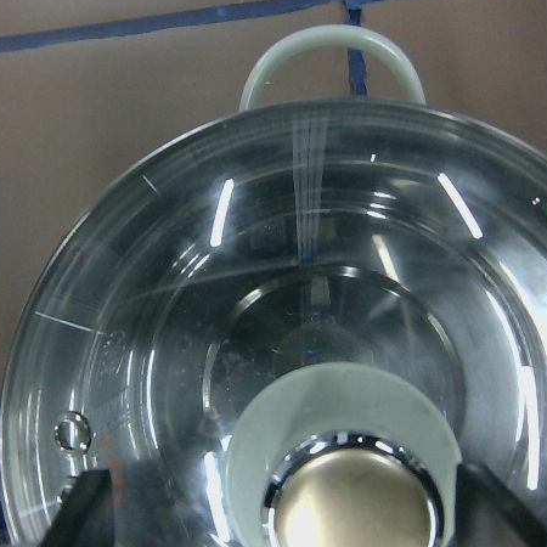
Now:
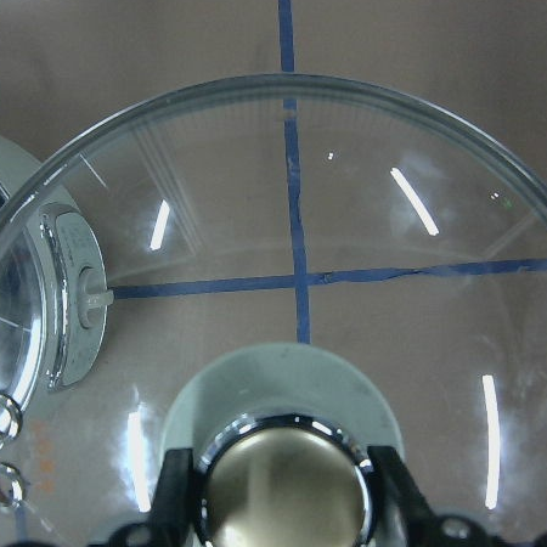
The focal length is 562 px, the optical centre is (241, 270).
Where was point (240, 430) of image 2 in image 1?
moved
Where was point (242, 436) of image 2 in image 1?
moved
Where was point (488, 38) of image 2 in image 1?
out of view
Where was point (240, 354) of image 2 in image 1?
moved
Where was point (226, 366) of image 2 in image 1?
moved
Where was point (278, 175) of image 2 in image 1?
out of view
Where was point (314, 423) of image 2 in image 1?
moved
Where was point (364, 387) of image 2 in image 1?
moved
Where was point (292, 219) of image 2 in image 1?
out of view
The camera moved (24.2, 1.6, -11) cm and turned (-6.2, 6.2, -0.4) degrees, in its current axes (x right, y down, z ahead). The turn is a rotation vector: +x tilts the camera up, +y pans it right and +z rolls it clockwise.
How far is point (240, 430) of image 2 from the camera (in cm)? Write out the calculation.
Match in image 1: it moved, so can't triangulate
Depth ≈ 14.2 cm
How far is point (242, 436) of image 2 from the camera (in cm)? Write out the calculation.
Match in image 1: it moved, so can't triangulate
Depth ≈ 14.1 cm
